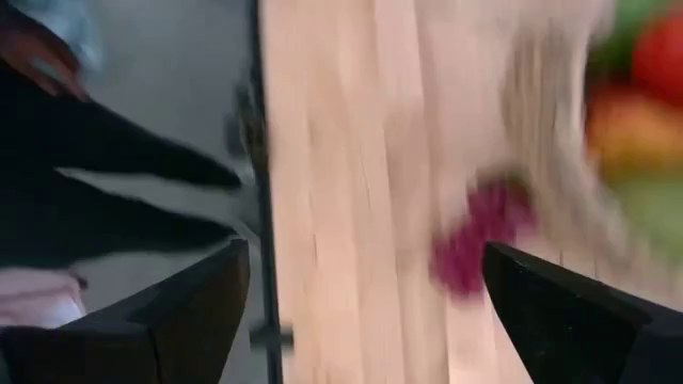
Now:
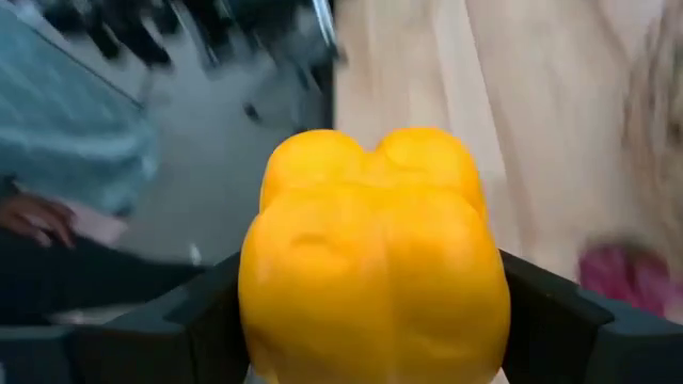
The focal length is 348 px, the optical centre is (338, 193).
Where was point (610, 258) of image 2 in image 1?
[507, 197]
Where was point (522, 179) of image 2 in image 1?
[447, 119]
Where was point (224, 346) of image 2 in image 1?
on the gripper
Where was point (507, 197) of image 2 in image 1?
[432, 137]
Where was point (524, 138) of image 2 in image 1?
[455, 73]
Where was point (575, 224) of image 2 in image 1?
[486, 164]
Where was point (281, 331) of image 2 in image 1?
out of view
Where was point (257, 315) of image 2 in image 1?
moved
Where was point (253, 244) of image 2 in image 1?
moved
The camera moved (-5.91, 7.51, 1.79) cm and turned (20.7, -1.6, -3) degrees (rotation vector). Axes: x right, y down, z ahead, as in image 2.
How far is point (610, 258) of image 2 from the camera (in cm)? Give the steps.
Match in image 1: (507, 197)
Lens distortion: small
Without the rotation = (507, 197) rotated by (-20.7, 1.6, 3) degrees = (529, 341)
Shift in y = 341 - 258 = 83 px
Pixels from centre = 341 - 193 = 148 px
Depth = (focal length * move down - pixels from centre * move ahead) / shift = (348 * 7.51 - 148 * 1.79) / 83 = (2613.48 - 264.92) / 83 = 2348.56 / 83 = 28.3 cm
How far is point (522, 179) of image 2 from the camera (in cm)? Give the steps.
Match in image 1: (447, 119)
Lens distortion: small
Without the rotation = (447, 119) rotated by (-20.7, 1.6, 3) degrees = (457, 252)
Shift in y = 252 - 179 = 73 px
Pixels from centre = 252 - 193 = 59 px
Depth = (focal length * move down - pixels from centre * move ahead) / shift = (348 * 7.51 - 59 * 1.79) / 73 = (2613.48 - 105.61) / 73 = 2507.87 / 73 = 34.4 cm
